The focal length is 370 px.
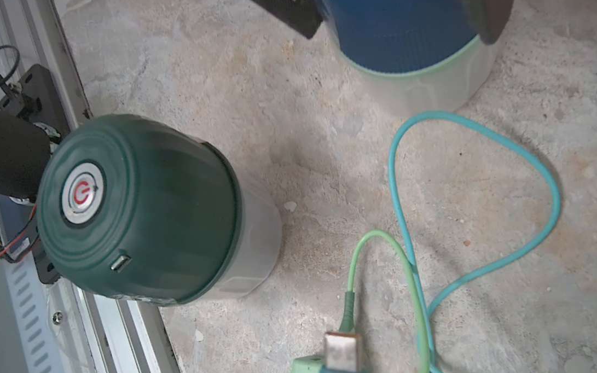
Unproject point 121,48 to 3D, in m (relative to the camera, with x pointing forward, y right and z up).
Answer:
(0.384, -0.160, 0.114)

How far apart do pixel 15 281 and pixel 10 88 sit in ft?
0.592

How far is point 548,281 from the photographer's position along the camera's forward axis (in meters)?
0.177

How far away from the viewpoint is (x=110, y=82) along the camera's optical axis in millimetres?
380

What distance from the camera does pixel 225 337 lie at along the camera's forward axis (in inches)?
10.08

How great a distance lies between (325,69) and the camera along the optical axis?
0.275 meters

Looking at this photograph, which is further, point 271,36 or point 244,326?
point 271,36

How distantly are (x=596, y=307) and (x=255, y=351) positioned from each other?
0.202 metres

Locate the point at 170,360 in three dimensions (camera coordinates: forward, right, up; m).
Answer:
(0.282, -0.098, -0.126)

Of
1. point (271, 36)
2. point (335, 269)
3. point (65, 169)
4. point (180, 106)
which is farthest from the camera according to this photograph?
point (180, 106)

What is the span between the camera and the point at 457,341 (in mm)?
189

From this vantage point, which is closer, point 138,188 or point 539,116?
point 138,188

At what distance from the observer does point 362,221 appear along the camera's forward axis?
233mm

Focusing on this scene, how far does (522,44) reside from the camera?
217 millimetres

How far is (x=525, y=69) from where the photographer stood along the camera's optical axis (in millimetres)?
212

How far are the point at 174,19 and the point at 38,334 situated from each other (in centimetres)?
28.5

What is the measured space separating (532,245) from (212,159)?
17.6 cm
